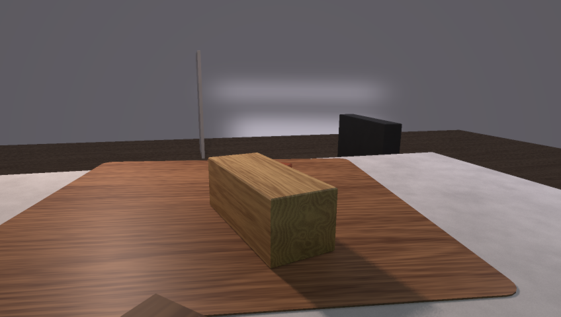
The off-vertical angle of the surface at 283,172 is 90 deg.
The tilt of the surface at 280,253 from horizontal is 90 deg.
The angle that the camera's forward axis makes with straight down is 77 deg.
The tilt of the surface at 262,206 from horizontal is 90 deg.
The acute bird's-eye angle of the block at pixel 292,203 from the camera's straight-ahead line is 29 deg.
